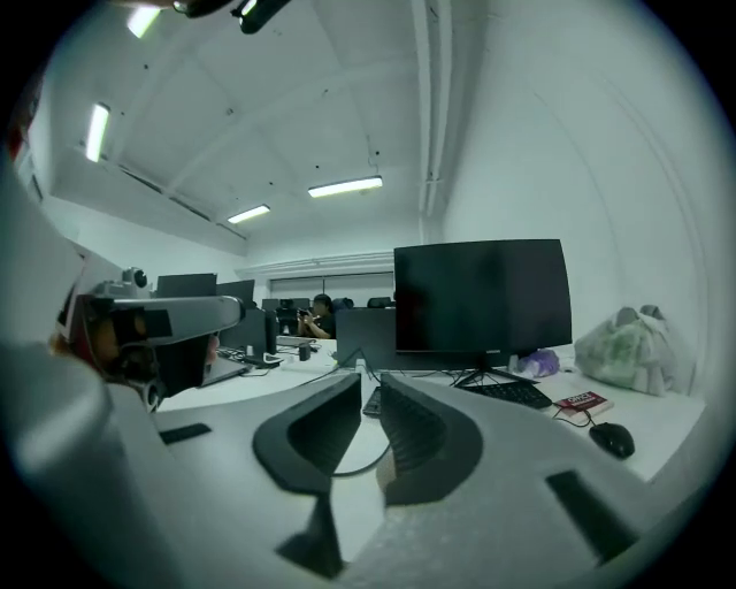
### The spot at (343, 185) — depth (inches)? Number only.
93.2

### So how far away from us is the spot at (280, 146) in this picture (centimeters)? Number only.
200.7

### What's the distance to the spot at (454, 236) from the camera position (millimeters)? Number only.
2440

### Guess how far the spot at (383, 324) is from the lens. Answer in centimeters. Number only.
64.1

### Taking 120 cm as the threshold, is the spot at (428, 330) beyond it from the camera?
No.

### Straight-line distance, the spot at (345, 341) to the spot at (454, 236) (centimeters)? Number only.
246.9

